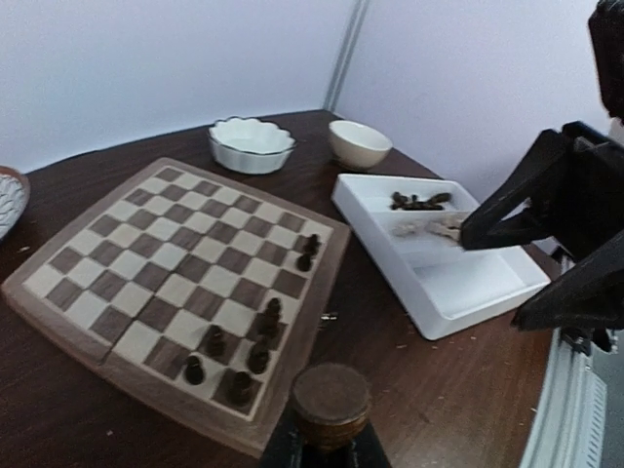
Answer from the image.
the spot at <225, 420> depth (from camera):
202 millimetres.
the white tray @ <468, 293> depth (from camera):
415 millimetres.
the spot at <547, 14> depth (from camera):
450 millimetres.
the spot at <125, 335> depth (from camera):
222 millimetres.
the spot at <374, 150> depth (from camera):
533 millimetres.
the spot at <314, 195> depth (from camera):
493 millimetres.
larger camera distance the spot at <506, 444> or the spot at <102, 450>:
The spot at <506, 444>.
